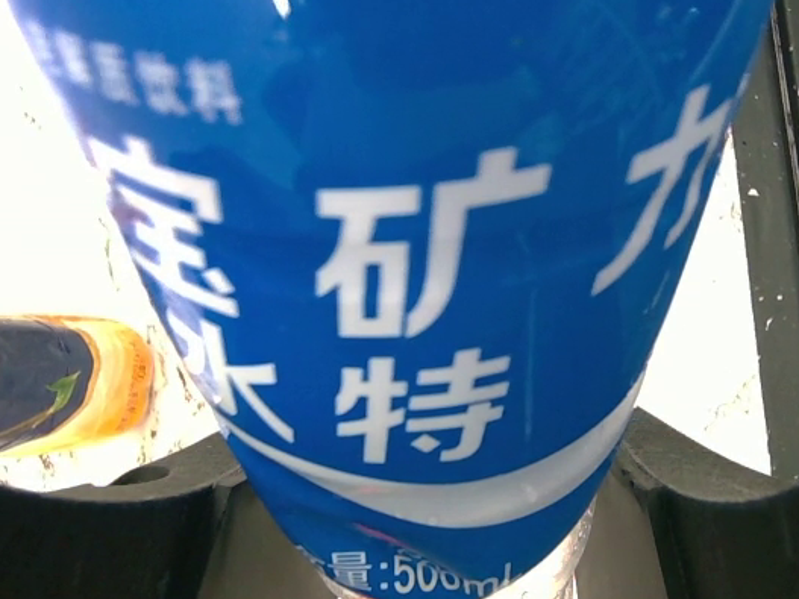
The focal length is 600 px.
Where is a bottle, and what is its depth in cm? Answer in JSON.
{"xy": [73, 373], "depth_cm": 25.4}
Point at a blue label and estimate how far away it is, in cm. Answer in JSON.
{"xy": [410, 161], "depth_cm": 4.4}
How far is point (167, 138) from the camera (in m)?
0.044
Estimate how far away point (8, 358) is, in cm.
22.5
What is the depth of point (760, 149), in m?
0.320
